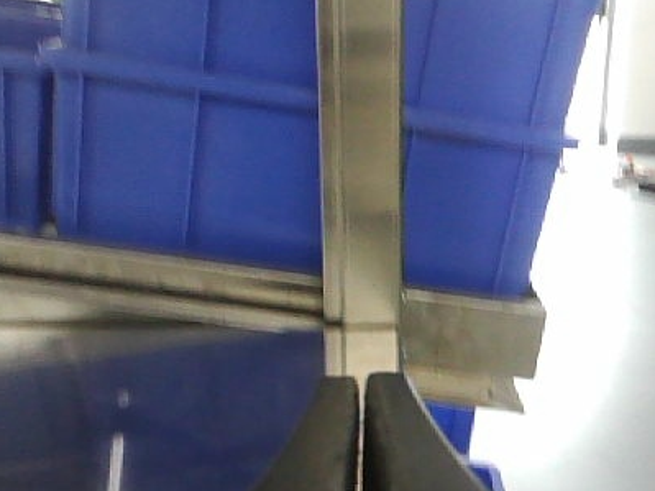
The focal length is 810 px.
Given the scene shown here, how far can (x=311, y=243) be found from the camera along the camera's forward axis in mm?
746

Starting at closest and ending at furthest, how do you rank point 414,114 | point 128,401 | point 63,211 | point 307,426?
point 307,426, point 128,401, point 414,114, point 63,211

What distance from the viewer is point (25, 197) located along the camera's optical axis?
796 mm

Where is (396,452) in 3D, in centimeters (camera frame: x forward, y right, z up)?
(9.5, 0.8, -2.4)

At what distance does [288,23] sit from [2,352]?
34.7cm

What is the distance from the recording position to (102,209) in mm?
750

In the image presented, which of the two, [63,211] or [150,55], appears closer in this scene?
[150,55]

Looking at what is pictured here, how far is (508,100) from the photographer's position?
2.295 feet

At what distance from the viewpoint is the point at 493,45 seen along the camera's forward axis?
0.684 metres

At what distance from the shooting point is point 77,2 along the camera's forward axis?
2.278 ft

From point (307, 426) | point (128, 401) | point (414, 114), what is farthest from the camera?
point (414, 114)

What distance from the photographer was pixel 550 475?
2.022m

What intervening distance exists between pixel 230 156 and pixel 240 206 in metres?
0.046

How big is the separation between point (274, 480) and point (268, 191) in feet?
2.128

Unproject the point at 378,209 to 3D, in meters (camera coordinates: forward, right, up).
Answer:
(0.634, 0.040, 0.028)

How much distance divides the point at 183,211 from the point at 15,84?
193 millimetres

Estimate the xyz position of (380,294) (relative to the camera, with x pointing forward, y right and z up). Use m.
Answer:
(0.657, 0.043, -0.040)

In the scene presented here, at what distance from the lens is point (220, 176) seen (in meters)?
0.732

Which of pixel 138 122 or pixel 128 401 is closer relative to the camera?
pixel 128 401

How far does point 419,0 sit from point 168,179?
0.890 feet

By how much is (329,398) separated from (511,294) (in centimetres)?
66.4

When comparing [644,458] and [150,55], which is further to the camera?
[644,458]

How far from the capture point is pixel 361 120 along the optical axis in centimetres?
61.2
